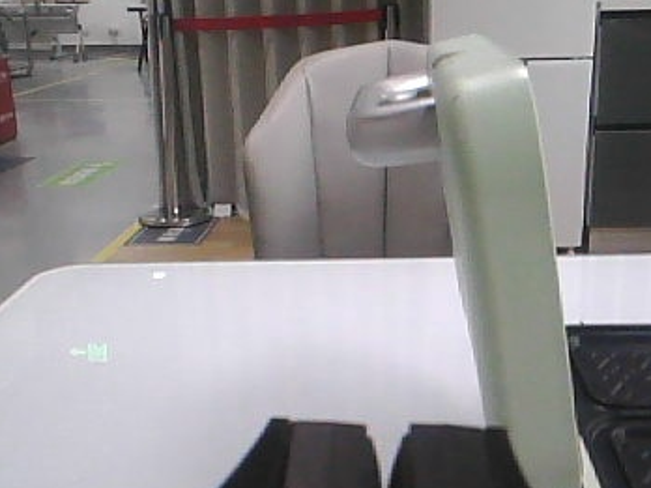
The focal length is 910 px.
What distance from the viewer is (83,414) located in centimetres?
63.1

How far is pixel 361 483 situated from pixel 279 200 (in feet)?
4.843

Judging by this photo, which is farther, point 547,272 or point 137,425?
point 137,425

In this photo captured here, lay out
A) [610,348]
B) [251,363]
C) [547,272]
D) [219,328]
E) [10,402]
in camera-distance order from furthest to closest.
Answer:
[219,328] > [251,363] > [10,402] > [610,348] > [547,272]

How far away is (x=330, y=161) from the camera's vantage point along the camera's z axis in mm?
1629

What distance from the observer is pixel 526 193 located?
0.308 meters

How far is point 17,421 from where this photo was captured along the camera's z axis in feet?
2.053

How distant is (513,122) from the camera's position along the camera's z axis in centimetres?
30.7

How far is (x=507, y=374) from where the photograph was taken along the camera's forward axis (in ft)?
1.070

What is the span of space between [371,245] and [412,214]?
0.097m

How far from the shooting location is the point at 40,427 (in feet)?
2.019

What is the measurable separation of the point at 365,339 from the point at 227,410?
6.00 inches

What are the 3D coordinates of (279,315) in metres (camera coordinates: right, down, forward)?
(-0.040, 0.062, 0.801)

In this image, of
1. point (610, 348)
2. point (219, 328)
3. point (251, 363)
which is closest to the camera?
point (610, 348)

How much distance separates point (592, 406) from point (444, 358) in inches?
8.83

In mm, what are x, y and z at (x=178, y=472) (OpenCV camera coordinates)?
(-87, 136, 550)

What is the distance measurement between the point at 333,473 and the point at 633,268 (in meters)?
0.838

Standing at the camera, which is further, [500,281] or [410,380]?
[410,380]

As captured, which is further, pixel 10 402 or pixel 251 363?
pixel 251 363

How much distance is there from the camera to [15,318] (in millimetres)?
819

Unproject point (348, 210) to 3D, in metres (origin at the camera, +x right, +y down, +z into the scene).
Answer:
(0.042, -0.060, 1.649)

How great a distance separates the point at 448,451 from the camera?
10.6 cm
